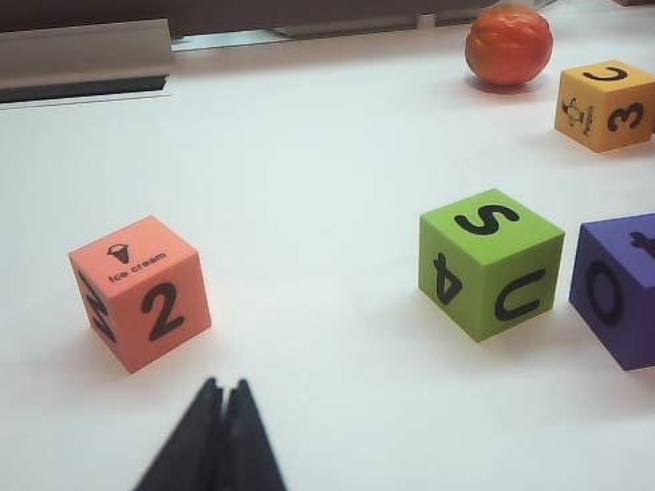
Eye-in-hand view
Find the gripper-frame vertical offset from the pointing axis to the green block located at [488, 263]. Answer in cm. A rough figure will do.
The up/down move of the end effector in its own frame that lines it up with the green block located at [488, 263] is 11 centimetres down.
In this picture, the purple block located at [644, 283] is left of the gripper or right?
right
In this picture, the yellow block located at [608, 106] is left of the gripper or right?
right
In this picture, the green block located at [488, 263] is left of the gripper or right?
right
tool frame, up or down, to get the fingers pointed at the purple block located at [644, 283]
To aim directly at the purple block located at [644, 283], the end effector must shift, in its own frame, down.
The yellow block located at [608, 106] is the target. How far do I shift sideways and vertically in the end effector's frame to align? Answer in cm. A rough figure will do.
To line the gripper up with the yellow block located at [608, 106] in its own frame, it should move 24 centimetres to the right and 11 centimetres down.
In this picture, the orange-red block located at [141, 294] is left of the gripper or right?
left
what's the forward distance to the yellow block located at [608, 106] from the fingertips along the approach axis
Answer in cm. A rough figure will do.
Looks like 35 centimetres.
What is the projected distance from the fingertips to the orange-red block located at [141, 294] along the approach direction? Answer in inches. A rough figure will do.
It's 6 inches.
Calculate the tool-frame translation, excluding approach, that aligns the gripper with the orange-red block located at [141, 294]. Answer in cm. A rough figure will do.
It's 6 centimetres to the left and 13 centimetres down in the gripper's frame.
